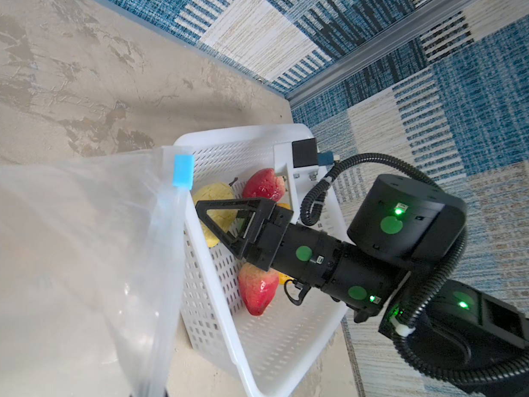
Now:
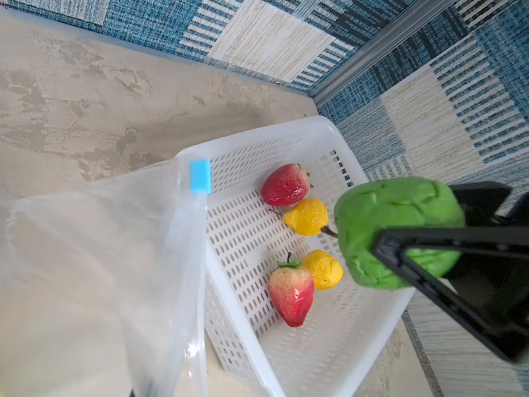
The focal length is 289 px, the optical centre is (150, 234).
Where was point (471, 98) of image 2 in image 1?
[420, 125]
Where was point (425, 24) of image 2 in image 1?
[394, 49]
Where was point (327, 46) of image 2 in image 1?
[309, 53]
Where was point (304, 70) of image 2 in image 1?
[285, 72]
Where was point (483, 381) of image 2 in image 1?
[392, 367]
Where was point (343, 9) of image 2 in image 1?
[328, 20]
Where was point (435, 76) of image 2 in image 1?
[395, 100]
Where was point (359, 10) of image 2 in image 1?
[342, 24]
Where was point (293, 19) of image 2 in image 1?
[284, 19]
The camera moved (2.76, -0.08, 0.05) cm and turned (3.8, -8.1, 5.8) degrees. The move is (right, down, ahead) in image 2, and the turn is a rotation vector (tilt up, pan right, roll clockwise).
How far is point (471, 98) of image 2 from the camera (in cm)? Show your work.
Same point in image 1: (420, 125)
Lens distortion: small, but non-square pixels can throw off triangulation
Depth ≈ 50.3 cm
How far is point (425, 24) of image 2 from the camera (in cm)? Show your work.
Same point in image 1: (394, 49)
Lens distortion: small, but non-square pixels can throw off triangulation
Depth ≈ 54.8 cm
